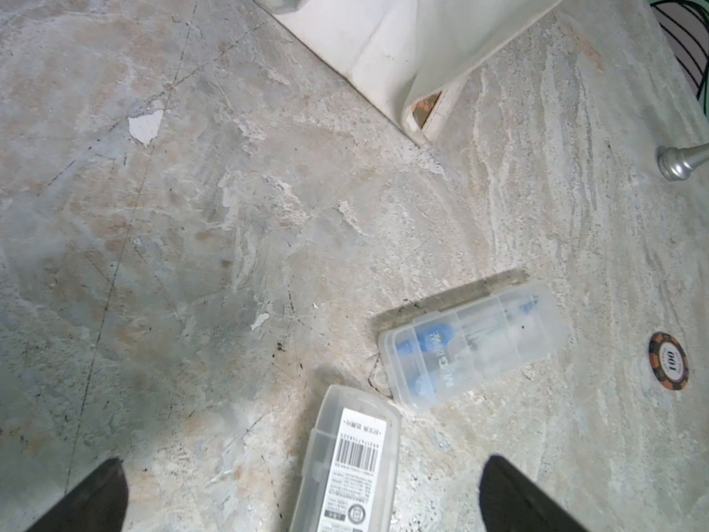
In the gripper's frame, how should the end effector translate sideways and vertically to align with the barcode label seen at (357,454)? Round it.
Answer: right by 1 inch and down by 3 inches
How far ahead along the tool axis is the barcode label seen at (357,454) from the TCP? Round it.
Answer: 2 inches
